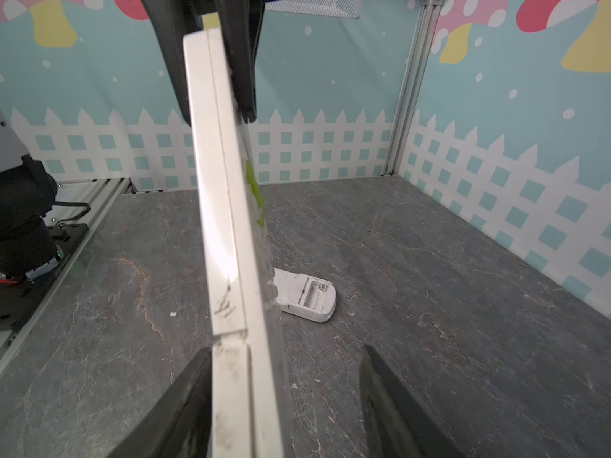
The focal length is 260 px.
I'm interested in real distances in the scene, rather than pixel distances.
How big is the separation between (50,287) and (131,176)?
1.160 ft

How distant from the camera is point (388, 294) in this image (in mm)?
370

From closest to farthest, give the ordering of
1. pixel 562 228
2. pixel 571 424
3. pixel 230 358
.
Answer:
pixel 230 358, pixel 571 424, pixel 562 228

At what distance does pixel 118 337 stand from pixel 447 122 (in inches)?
28.74

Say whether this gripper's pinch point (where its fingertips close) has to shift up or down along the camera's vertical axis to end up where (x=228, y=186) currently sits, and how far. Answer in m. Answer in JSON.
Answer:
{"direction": "up", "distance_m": 0.059}

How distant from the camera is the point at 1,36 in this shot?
414 millimetres

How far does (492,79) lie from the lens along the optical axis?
518 mm

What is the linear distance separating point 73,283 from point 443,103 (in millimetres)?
787

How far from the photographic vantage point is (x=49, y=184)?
0.297 meters

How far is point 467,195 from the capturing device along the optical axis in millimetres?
592

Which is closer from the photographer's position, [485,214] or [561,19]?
[561,19]

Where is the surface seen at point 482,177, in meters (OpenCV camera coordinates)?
(0.362, -0.101, 0.555)

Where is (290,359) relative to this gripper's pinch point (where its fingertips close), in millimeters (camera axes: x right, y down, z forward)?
(-10, 84, 185)

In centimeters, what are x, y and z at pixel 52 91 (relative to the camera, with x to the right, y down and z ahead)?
(-51.4, -26.1, 47.5)

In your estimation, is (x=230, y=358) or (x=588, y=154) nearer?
(x=230, y=358)

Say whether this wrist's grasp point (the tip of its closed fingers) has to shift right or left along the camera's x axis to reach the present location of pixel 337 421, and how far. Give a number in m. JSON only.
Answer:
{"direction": "right", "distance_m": 0.035}

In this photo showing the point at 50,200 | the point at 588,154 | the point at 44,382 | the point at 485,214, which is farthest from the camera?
the point at 485,214

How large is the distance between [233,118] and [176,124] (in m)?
0.597

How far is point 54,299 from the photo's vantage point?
12.11 inches

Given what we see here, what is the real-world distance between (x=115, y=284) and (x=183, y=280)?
8.9cm

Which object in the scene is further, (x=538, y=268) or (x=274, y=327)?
(x=538, y=268)

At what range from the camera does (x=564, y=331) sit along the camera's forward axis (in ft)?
1.138

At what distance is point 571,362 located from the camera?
31.4 centimetres

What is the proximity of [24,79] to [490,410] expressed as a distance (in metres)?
0.865

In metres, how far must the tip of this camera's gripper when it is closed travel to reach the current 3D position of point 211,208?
0.060

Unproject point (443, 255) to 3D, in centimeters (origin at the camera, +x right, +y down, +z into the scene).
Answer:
(23.1, 4.0, 45.3)

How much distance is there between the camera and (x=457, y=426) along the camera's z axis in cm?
24.9
